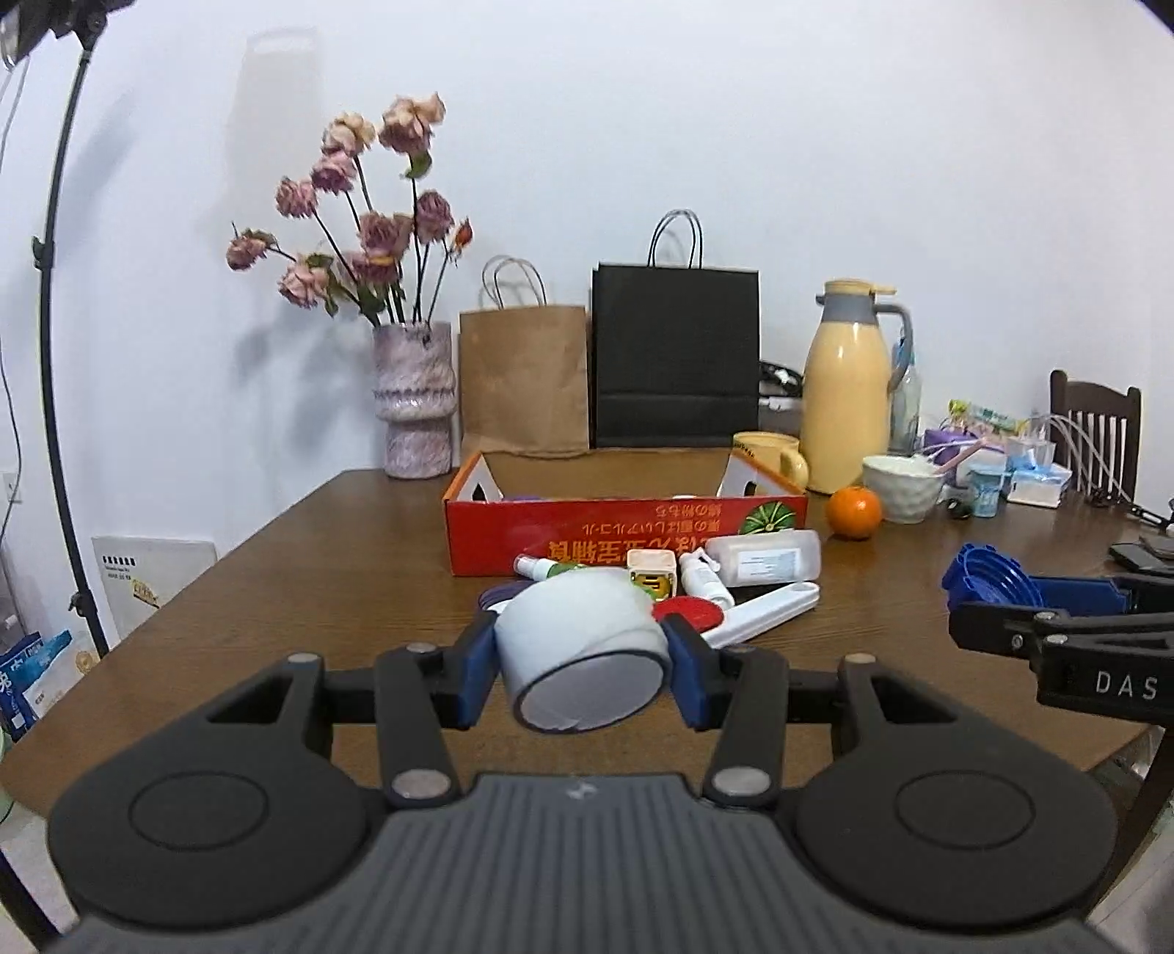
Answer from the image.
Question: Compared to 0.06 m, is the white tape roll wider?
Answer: No.

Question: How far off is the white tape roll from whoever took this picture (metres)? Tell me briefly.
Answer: It's 0.121 m away.

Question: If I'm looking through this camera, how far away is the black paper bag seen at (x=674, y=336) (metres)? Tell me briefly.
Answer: Estimated at 0.795 m.

